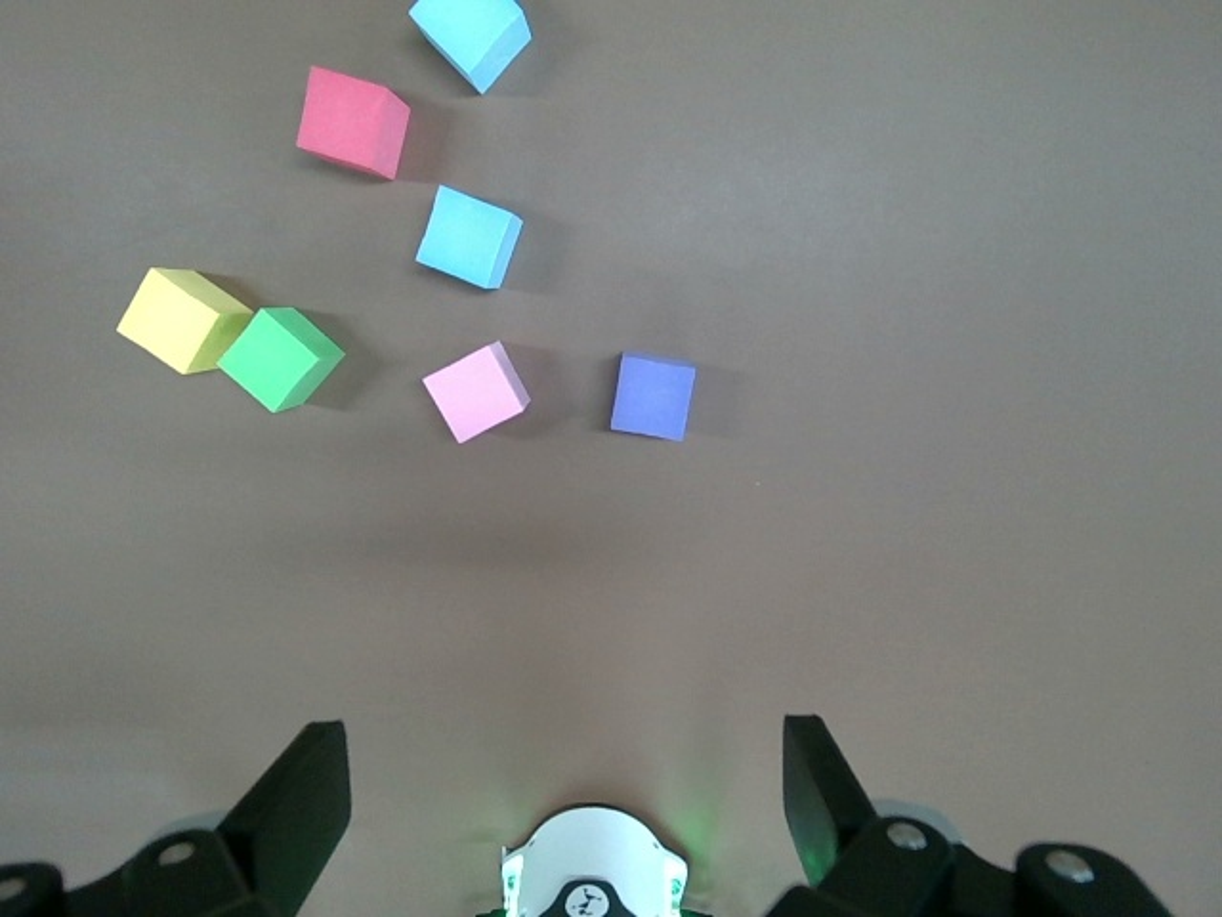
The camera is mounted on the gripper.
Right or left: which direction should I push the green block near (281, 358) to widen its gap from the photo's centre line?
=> left
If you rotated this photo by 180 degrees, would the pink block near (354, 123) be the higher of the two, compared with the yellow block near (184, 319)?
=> no
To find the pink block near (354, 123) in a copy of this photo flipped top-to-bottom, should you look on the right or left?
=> left
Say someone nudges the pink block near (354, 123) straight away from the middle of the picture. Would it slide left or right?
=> left
